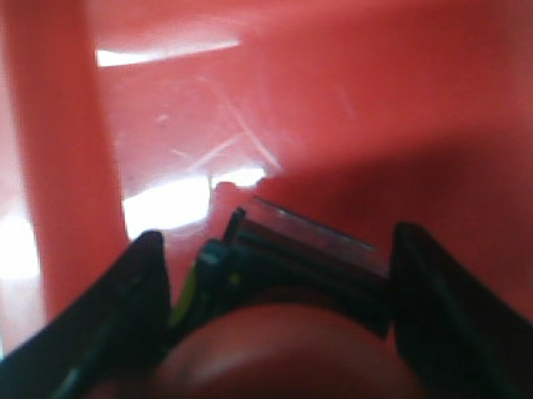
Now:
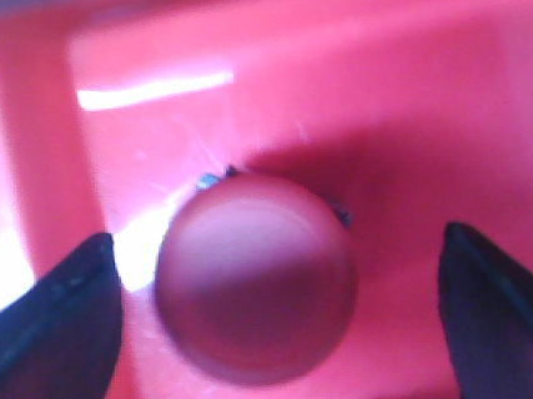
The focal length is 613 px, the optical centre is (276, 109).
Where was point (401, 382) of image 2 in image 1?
hidden
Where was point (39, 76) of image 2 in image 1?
[51, 25]
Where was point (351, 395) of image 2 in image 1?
hidden
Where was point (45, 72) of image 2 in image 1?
[58, 21]
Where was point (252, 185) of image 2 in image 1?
moved
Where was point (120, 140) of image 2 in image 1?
[139, 100]
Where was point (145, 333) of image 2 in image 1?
hidden
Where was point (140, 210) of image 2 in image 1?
[160, 178]
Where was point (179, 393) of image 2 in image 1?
hidden
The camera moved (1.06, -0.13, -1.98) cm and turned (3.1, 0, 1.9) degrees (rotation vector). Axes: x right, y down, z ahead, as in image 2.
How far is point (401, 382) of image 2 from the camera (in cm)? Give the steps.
Match in image 1: hidden, so can't triangulate
Depth by eye ≈ 18.8 cm
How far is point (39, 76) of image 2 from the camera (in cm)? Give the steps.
Match in image 1: (51, 25)
Lens distortion: small
Corrected for the turn = (51, 25) rotated by (-3.1, 0, -1.9) degrees = (50, 66)
Shift in x = 50 − 39 = 11 px
Pixels from centre = 50 − 276 = -226 px
Depth = (focal length × move right − pixels from centre × move ahead) ÷ shift = (613 × 1.06 − (-226) × (-1.98)) ÷ 11 = (649.78 − 447.48) ÷ 11 = 202.3 ÷ 11 = 18.4 cm
